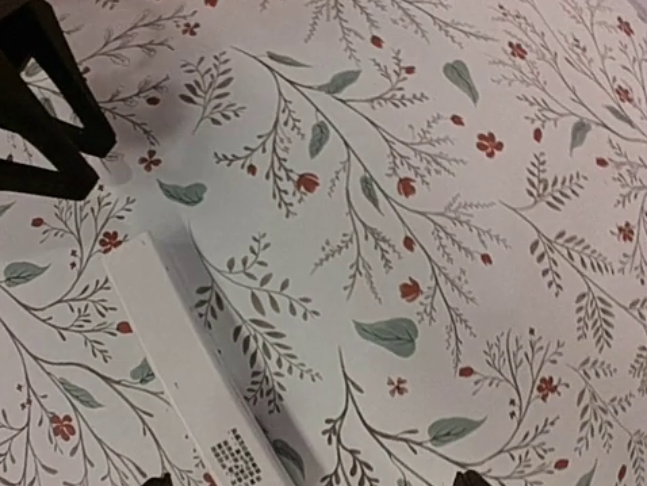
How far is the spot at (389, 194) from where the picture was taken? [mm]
approx. 245 mm
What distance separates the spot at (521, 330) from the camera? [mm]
approx. 234 mm
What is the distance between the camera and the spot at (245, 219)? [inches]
approx. 9.3 in
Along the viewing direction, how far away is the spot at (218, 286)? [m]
approx. 0.228 m
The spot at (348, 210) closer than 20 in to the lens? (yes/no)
yes
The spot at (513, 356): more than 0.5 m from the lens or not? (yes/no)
no
